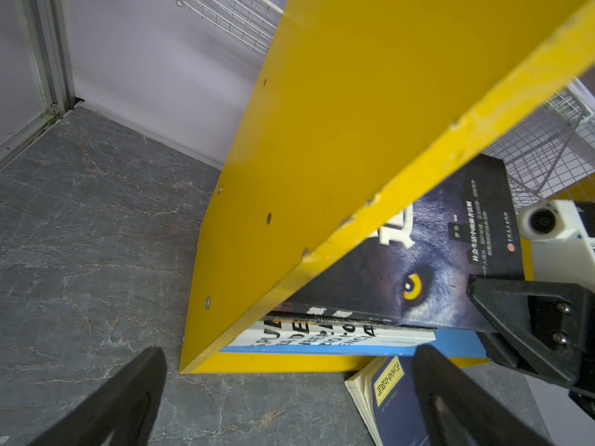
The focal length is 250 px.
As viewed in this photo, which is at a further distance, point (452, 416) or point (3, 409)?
point (3, 409)

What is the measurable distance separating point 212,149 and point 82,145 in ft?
0.691

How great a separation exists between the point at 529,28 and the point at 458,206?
7.90 inches

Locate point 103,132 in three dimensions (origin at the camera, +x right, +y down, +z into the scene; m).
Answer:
(-0.332, -0.145, 0.407)

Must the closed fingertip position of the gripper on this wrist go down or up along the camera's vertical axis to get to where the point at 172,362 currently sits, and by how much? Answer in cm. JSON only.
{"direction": "down", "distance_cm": 11.1}

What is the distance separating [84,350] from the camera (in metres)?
0.264

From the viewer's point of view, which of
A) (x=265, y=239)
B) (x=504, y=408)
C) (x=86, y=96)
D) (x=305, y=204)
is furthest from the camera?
(x=86, y=96)

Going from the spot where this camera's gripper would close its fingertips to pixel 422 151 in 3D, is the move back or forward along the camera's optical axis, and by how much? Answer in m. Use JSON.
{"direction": "back", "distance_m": 0.038}

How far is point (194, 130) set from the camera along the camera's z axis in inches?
18.68

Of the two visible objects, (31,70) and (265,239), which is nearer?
(265,239)

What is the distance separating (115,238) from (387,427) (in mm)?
460

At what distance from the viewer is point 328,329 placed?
216 millimetres

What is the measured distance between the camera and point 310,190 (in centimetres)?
9.6

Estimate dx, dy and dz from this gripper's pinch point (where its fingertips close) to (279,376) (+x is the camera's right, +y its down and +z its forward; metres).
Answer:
(-0.021, 0.153, 0.262)

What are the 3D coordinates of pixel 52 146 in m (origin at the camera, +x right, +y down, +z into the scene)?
(-0.369, -0.108, 0.354)

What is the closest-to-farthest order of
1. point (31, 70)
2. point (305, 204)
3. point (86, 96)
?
point (305, 204)
point (31, 70)
point (86, 96)

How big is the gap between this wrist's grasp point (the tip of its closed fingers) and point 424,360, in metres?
0.050

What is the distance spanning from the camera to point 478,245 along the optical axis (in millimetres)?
212

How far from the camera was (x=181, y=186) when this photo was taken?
1.417 ft

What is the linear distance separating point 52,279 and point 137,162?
20.5 centimetres

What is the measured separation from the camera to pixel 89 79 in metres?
0.410

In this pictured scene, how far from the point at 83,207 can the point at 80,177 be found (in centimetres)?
5.2

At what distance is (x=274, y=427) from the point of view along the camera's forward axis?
1.058 ft

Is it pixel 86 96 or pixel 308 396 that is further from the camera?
pixel 86 96

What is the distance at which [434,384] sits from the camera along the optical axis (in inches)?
3.32

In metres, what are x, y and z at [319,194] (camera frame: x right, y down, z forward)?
(0.008, -0.009, 0.090)

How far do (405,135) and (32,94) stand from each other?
58.3cm
